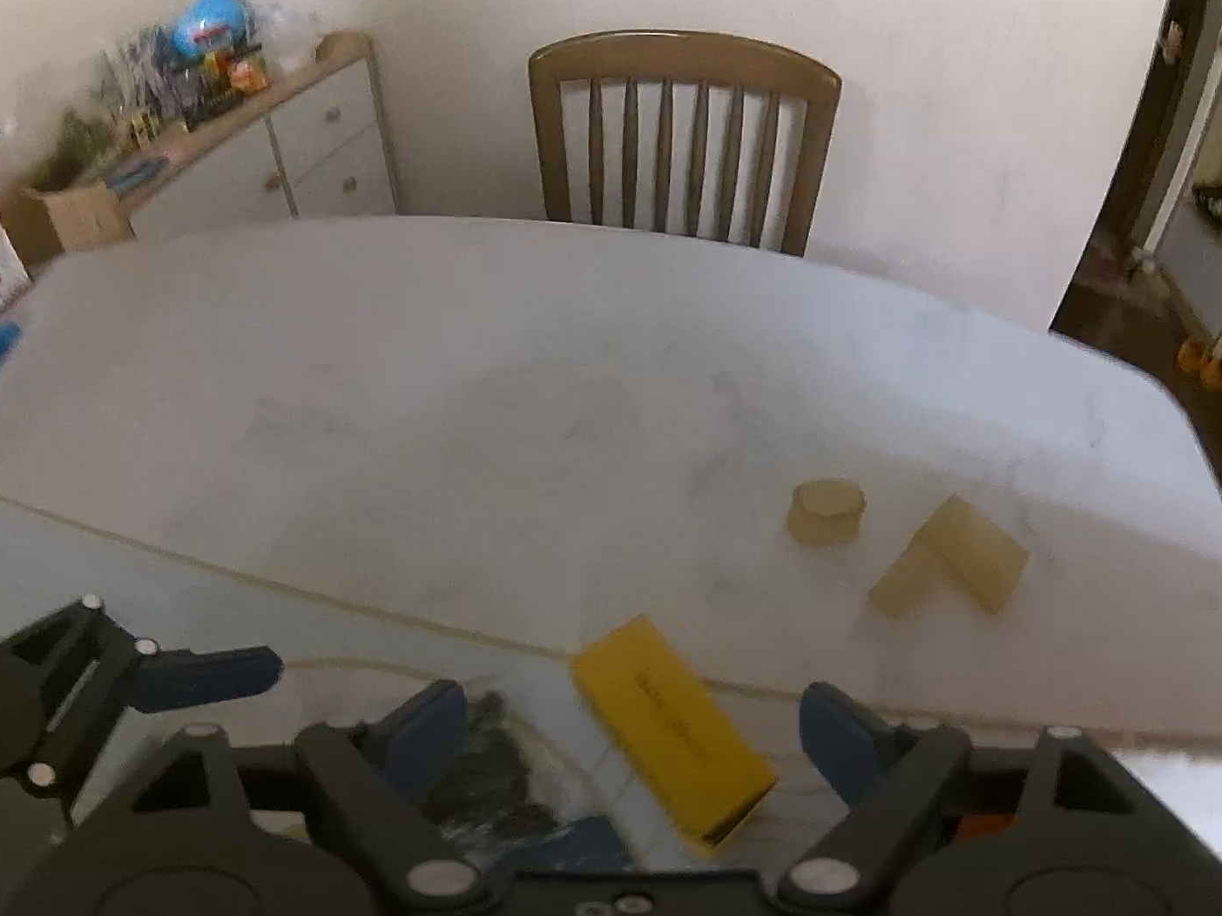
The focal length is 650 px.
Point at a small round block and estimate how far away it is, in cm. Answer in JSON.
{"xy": [827, 512], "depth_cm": 25.6}
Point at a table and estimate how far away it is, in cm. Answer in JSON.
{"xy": [475, 399], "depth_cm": 31.2}
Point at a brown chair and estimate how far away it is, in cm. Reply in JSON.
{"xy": [685, 55], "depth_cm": 73.9}
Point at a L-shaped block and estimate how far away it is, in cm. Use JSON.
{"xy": [955, 560], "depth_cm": 25.1}
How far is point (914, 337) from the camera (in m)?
0.347
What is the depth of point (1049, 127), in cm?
72.6
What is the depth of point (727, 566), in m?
0.261
